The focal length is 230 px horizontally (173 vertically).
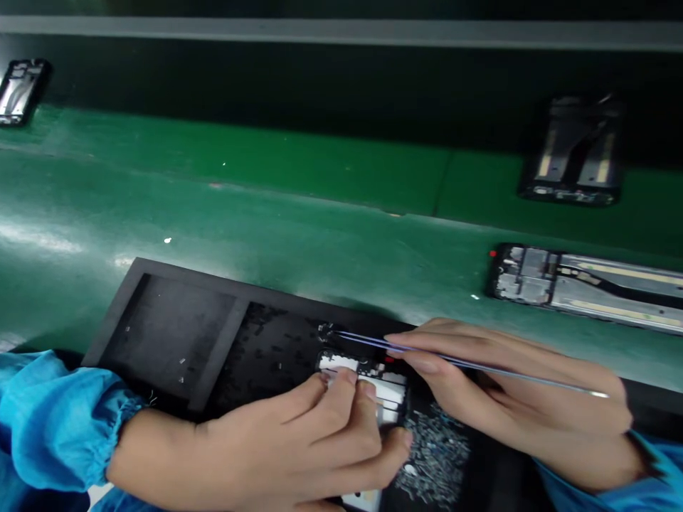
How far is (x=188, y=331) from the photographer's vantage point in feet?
0.647

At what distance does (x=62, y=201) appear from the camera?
0.559ft

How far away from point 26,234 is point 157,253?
0.660 feet

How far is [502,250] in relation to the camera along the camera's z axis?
1.117ft

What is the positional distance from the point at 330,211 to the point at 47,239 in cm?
36.6

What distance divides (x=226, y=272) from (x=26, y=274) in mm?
275

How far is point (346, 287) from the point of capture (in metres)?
0.279

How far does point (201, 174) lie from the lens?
9.96 inches

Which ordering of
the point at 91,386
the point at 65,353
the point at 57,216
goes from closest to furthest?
the point at 91,386 < the point at 65,353 < the point at 57,216

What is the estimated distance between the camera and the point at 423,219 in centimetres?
32.8

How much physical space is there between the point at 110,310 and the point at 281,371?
0.194 metres

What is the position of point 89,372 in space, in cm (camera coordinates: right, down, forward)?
(-20.3, 14.4, 12.3)

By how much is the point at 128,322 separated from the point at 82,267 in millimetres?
115

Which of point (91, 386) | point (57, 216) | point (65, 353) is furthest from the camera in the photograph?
point (57, 216)

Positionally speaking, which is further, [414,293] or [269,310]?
[414,293]

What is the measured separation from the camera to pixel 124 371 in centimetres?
16.3

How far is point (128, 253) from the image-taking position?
0.194 meters

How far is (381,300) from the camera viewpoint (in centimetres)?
28.9

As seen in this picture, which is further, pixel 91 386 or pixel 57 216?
pixel 57 216

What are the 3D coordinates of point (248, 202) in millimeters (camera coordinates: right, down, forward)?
(-97, -86, 261)

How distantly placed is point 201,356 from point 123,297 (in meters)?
0.116

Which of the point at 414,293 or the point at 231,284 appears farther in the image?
the point at 414,293

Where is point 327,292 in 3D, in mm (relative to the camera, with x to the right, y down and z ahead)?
(-13, 51, 270)
